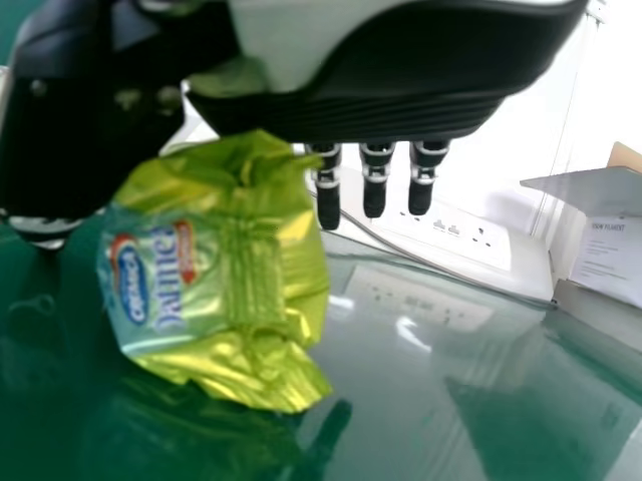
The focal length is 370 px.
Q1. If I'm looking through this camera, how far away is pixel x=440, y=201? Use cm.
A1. 56.2 centimeters.

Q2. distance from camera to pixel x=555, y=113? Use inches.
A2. 22.3 inches.

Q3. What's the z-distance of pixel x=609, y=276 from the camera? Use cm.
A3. 42.9 centimeters.

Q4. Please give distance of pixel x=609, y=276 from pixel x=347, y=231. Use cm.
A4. 35.9 centimeters.

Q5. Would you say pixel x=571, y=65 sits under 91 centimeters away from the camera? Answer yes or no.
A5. Yes.

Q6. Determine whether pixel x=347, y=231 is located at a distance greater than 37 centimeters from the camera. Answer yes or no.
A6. Yes.

